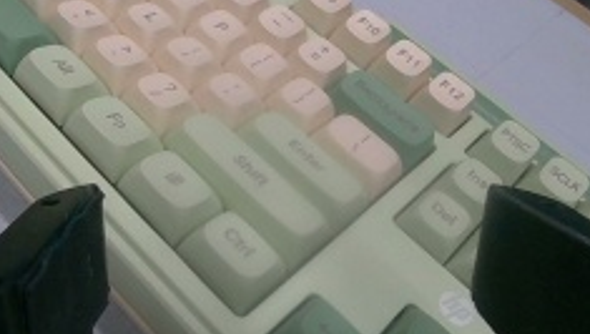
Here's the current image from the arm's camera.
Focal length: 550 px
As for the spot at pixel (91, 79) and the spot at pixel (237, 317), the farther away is the spot at pixel (91, 79).
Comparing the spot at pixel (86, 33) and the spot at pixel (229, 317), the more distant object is the spot at pixel (86, 33).
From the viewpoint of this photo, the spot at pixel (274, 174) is one hundred forty-eight millimetres away.
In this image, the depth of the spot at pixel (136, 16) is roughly one hundred seventy-two millimetres.
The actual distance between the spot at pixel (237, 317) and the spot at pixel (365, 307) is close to thirty-four millimetres.
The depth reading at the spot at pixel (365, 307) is one hundred thirty-nine millimetres.
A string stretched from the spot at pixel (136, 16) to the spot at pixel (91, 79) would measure thirty-four millimetres.
